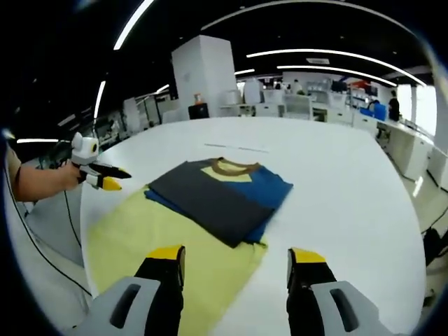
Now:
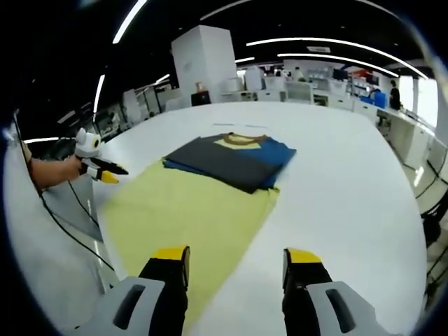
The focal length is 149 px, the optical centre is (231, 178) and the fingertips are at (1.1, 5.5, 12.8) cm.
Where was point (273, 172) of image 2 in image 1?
[261, 220]
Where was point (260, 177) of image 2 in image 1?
[246, 226]
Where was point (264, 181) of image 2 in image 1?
[250, 232]
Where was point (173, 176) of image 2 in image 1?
[153, 212]
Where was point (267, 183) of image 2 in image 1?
[253, 236]
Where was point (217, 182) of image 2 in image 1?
[197, 227]
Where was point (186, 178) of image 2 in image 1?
[165, 217]
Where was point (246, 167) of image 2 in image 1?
[232, 210]
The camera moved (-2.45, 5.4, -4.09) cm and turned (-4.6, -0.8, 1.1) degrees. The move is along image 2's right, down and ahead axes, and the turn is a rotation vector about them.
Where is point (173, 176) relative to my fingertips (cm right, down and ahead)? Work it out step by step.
Same point in image 1: (153, 212)
Lens distortion: too large to triangulate
Estimated depth ≈ 32.1 cm
Right of the camera ≈ -13.2 cm
Down from the camera ≈ -0.4 cm
Offset = (right, down, depth) - fingertips = (-13.2, -0.4, 32.1) - (1.1, 5.5, 12.8) = (-14.3, -5.9, 19.3) cm
Between the fingers? no
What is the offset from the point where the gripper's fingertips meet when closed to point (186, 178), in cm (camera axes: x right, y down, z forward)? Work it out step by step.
Same point in image 1: (165, 217)
Lens distortion: too large to triangulate
Estimated depth ≈ 30.4 cm
Right of the camera ≈ -9.4 cm
Down from the camera ≈ 0.1 cm
Offset = (right, down, depth) - fingertips = (-9.4, 0.1, 30.4) - (1.1, 5.5, 12.8) = (-10.5, -5.4, 17.6) cm
Between the fingers? no
